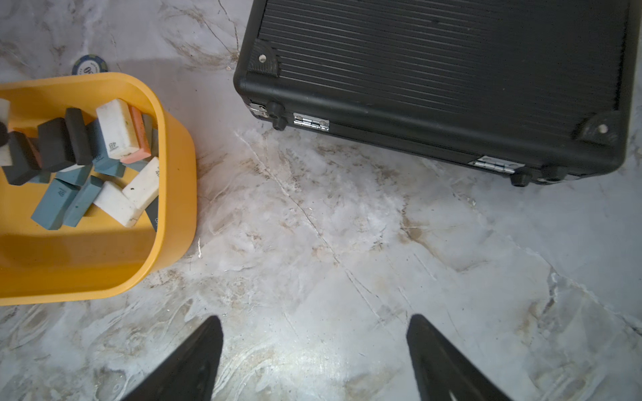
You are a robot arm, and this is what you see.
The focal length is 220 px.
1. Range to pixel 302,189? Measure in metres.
Depth: 0.230 m.
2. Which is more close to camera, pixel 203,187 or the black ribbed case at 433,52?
Looks like the black ribbed case at 433,52.
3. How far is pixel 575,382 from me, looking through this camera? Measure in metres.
It's 0.201 m away.
